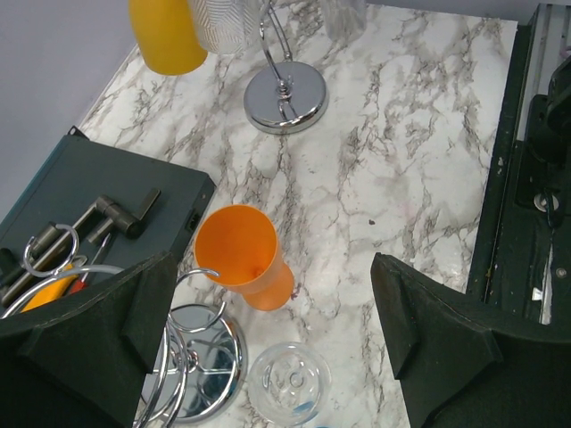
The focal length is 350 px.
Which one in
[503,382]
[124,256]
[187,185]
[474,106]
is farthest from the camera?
[474,106]

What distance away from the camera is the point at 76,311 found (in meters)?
0.09

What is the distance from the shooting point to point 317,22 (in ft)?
2.25

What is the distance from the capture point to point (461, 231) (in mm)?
480

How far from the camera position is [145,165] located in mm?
544

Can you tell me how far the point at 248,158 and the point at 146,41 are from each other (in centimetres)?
23.7

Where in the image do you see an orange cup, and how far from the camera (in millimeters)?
(241,268), 419 millimeters

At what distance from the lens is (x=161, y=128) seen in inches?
24.74

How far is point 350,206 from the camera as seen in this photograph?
0.52 meters

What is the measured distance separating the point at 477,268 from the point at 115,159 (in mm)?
561

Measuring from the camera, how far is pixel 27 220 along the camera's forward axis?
533mm

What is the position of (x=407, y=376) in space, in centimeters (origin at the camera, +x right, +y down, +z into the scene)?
(3.9, 5.2, 11.4)

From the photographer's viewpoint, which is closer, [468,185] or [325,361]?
[325,361]

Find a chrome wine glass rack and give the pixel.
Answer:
(200,361)

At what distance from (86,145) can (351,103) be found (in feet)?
1.47

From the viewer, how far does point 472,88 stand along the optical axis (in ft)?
1.88

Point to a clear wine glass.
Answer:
(287, 382)

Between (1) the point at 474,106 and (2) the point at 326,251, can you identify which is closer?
(2) the point at 326,251

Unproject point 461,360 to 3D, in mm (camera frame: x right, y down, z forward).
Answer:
(39, 32, 78)

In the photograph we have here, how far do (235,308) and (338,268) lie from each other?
0.495 ft
